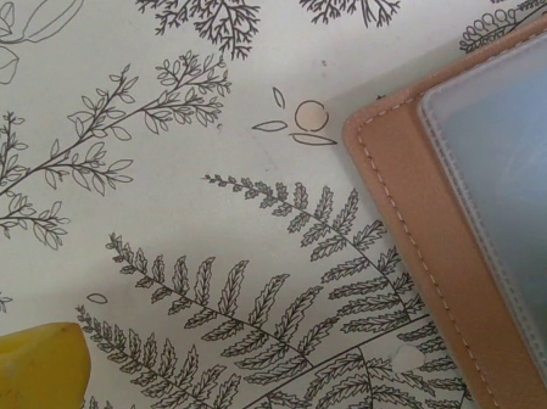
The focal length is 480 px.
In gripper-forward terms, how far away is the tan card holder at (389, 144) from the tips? 0.022 m
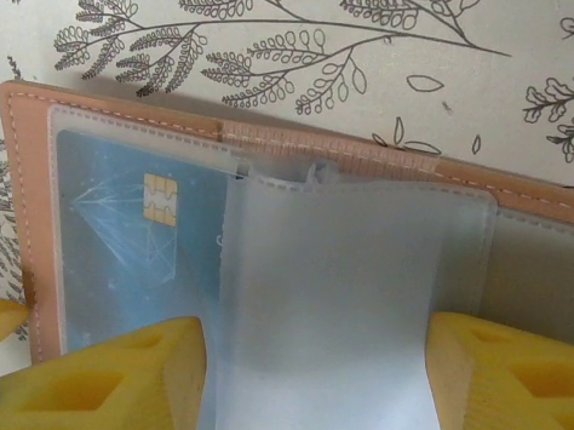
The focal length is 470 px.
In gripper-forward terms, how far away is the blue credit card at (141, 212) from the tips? 0.021 m
